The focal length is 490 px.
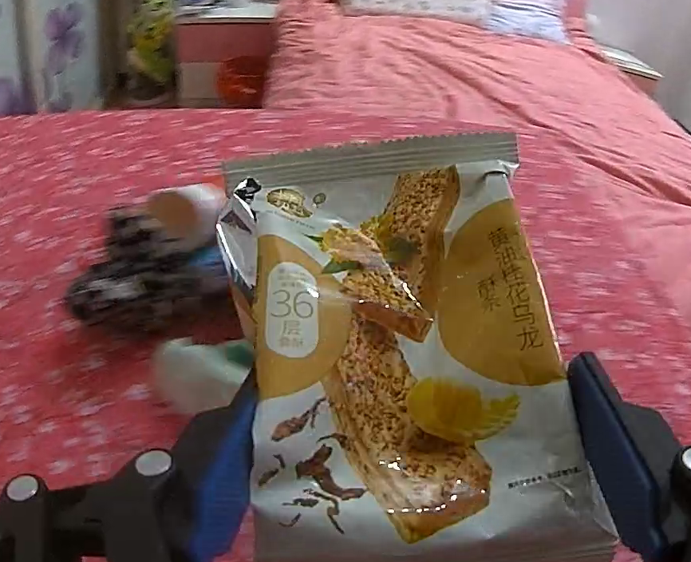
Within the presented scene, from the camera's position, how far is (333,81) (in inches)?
48.02

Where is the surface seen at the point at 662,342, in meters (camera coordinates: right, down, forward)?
(0.229, 0.049, 0.304)

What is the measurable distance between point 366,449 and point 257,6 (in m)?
2.12

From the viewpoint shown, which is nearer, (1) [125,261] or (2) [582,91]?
(1) [125,261]

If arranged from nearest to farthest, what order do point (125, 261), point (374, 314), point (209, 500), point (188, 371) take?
point (209, 500), point (374, 314), point (188, 371), point (125, 261)

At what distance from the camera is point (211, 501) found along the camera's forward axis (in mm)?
75

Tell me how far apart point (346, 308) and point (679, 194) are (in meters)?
1.23

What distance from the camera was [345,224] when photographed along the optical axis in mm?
146

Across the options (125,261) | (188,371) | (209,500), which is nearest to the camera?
(209,500)

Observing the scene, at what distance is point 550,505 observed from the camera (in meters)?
0.09

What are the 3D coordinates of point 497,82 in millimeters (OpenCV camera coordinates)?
(462, -621, 1395)

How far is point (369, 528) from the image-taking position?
0.288 feet

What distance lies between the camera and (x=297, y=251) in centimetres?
13.4

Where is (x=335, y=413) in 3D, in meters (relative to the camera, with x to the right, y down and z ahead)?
(-0.003, 0.029, 0.106)

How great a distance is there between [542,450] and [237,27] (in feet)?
6.50

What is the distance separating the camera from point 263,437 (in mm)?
101

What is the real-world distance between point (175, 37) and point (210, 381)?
202.2 cm

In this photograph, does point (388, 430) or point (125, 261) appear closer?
point (388, 430)

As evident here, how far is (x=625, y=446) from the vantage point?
2.94 inches

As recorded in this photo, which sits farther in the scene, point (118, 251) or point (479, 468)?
point (118, 251)

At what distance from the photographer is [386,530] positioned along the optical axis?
88mm

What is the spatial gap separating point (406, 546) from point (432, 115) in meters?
1.16

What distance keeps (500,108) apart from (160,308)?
3.987 ft
